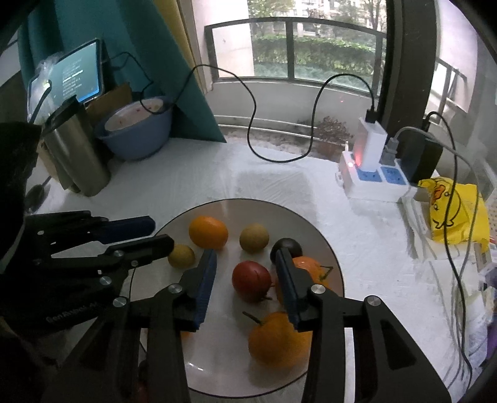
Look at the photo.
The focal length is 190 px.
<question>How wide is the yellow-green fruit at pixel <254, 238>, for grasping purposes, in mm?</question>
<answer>28 millimeters.</answer>
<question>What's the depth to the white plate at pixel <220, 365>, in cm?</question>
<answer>10.7 centimeters.</answer>
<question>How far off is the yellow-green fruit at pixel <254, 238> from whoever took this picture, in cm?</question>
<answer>16.4 centimeters.</answer>
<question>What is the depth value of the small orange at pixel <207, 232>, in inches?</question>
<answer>6.5 inches.</answer>
